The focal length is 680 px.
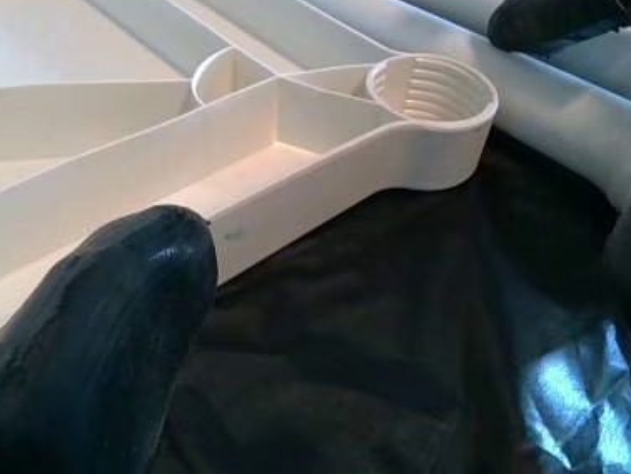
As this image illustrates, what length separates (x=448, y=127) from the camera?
25.3cm

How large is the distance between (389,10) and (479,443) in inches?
8.83

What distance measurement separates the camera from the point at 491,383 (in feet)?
0.669

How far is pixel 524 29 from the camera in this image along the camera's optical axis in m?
0.273

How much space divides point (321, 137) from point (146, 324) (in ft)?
0.657

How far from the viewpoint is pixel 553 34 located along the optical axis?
10.39 inches

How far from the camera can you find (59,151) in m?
0.259

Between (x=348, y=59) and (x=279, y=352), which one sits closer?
(x=279, y=352)

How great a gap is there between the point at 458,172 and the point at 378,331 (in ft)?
0.277

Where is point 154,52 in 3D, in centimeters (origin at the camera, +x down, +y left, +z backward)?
(-8.9, 7.8, -32.5)

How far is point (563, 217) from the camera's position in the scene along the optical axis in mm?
257

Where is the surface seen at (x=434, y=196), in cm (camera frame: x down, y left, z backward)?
(-1.6, -4.7, -26.3)

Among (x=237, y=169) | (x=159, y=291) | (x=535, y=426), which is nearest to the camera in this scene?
(x=159, y=291)

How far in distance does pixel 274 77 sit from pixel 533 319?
0.433 feet

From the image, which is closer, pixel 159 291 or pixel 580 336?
pixel 159 291

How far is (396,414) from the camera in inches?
7.69

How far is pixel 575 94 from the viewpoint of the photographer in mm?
270

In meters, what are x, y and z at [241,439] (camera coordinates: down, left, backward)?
(0.055, 0.020, -0.189)

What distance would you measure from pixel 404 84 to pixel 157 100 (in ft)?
0.337

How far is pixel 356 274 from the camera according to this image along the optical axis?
0.232 metres

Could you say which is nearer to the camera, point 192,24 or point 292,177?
point 292,177

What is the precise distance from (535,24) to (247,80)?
4.77 inches

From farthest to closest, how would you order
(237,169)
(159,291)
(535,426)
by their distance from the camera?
(237,169), (535,426), (159,291)
